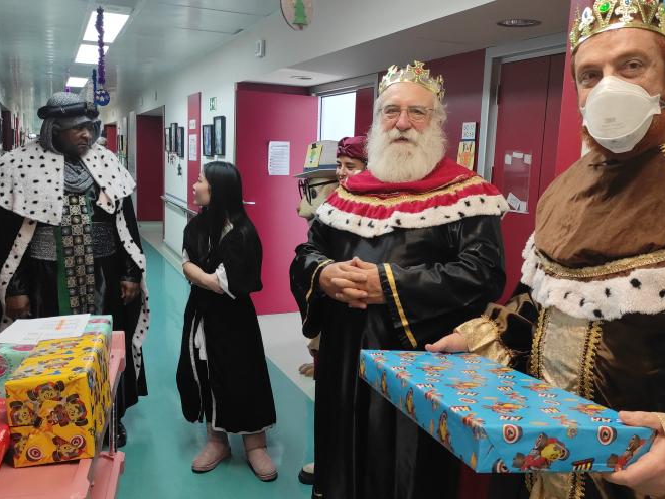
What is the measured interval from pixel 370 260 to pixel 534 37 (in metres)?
1.95

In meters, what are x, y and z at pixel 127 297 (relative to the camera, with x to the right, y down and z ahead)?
(-0.96, 0.23, 2.68)

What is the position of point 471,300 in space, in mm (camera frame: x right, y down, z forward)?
(387, 144, 1616)

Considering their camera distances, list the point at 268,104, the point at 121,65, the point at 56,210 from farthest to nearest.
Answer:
the point at 121,65 > the point at 268,104 > the point at 56,210

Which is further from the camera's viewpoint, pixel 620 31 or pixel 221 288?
pixel 221 288

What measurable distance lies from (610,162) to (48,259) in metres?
2.21

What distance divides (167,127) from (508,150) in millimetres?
6750

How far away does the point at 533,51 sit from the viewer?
10.1 ft

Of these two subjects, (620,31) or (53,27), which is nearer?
(620,31)

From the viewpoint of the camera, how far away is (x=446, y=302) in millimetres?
1607

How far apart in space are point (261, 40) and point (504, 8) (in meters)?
2.93

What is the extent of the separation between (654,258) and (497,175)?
251 cm

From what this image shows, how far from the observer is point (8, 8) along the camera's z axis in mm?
5100

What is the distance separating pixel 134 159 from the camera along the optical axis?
11302mm

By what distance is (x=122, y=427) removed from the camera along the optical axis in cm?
287

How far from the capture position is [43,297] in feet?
8.09

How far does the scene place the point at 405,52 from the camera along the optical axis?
3.64 m

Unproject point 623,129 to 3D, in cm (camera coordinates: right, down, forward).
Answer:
(48, -20, 96)

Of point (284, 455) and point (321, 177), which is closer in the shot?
point (284, 455)

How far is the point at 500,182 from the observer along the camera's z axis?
337 cm

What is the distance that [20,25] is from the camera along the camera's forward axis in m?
5.80

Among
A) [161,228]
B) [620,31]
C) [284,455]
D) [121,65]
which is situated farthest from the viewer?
[161,228]

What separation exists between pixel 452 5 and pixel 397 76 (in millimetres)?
1025
